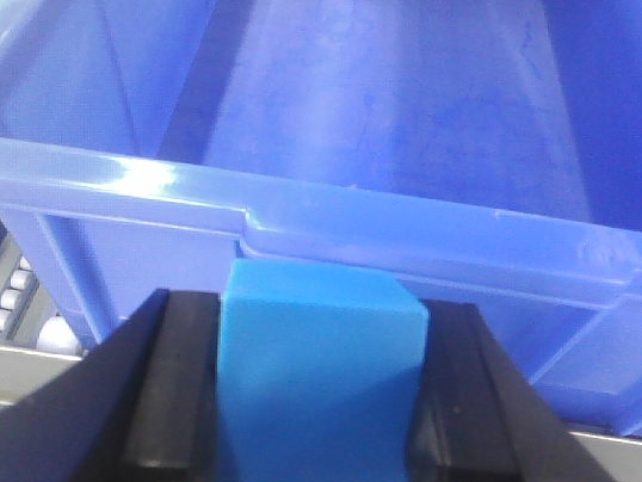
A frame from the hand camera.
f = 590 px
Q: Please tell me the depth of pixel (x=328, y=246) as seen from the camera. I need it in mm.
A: 187 mm
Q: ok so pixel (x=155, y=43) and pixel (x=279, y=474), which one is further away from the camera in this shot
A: pixel (x=155, y=43)
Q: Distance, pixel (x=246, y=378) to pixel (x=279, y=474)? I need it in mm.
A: 19 mm
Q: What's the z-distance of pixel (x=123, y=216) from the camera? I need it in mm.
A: 192 mm
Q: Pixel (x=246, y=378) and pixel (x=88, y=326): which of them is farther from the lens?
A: pixel (x=88, y=326)
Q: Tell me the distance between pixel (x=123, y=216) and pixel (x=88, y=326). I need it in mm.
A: 119 mm
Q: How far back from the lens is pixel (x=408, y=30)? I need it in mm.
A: 531 mm
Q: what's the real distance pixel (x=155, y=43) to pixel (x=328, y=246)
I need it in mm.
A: 254 mm
